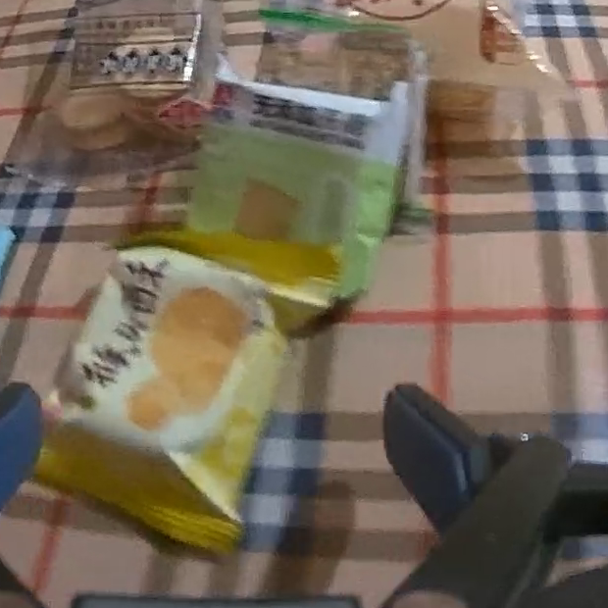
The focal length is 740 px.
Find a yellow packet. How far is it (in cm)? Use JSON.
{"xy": [158, 417], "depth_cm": 17.5}
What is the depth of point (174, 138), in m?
0.254
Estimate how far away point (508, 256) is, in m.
0.203
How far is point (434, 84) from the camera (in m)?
0.224
